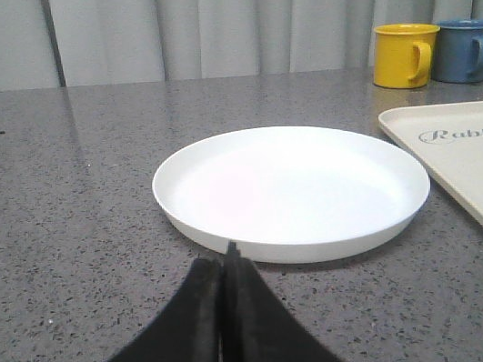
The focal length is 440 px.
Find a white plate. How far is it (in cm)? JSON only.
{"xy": [299, 195], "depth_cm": 32.3}
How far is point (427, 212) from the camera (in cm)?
29.5
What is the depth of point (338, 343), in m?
0.20
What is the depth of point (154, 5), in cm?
64.6
